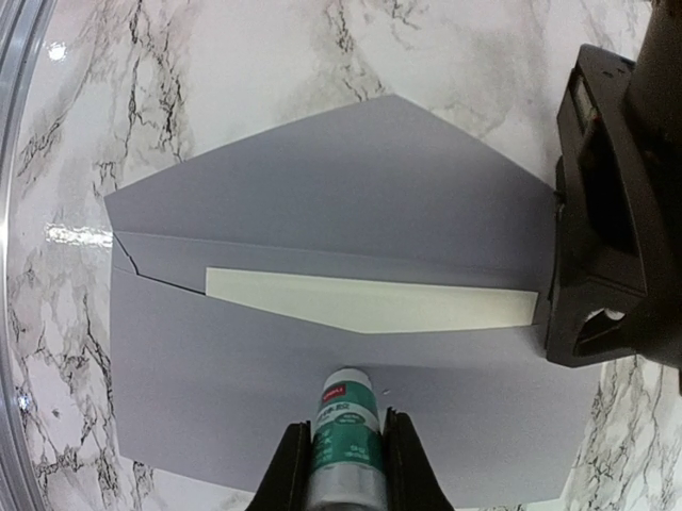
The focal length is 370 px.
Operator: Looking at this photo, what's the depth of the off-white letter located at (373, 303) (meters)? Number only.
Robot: 0.134
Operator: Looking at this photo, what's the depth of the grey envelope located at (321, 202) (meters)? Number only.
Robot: 0.133
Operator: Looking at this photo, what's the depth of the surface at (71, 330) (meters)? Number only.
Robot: 0.144
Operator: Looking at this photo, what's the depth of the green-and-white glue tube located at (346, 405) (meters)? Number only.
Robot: 0.096
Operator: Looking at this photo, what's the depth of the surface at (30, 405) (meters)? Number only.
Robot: 0.148
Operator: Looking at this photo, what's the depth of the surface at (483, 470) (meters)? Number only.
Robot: 0.133
